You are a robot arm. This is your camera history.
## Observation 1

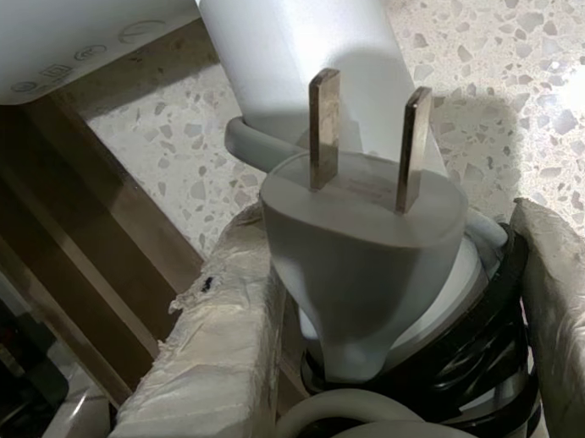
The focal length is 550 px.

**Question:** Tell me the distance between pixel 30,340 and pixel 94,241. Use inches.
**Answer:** 9.7

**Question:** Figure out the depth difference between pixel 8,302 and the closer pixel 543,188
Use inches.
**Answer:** 28.9

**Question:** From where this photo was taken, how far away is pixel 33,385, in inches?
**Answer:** 34.1

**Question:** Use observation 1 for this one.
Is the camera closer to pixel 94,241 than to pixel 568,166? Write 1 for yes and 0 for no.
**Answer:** 0

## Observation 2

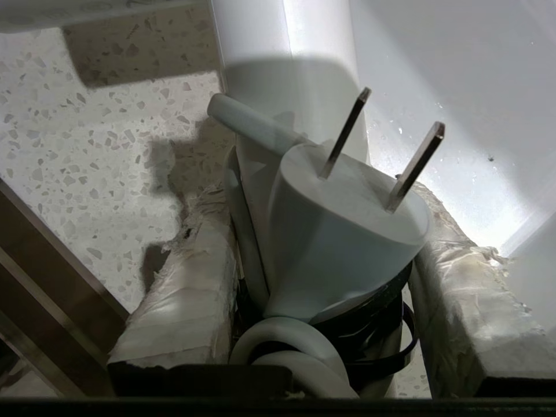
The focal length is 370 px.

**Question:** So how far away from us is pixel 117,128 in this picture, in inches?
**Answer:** 6.6

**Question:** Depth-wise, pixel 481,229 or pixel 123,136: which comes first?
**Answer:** pixel 123,136

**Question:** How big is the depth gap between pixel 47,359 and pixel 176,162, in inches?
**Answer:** 15.3

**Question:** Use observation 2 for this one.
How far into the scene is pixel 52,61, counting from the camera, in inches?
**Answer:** 6.4

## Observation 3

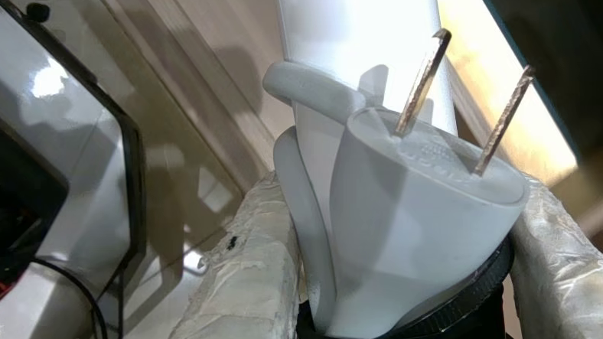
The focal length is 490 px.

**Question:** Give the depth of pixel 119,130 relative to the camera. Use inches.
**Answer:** 23.5

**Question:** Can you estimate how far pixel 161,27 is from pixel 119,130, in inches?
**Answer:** 11.5

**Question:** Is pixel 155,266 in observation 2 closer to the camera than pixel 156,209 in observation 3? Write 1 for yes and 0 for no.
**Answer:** 1

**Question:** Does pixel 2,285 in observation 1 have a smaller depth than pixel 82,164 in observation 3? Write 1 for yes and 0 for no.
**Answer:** 0

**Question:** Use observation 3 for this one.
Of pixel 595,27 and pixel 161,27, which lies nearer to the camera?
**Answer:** pixel 595,27

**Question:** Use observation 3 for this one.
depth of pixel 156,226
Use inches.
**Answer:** 33.2

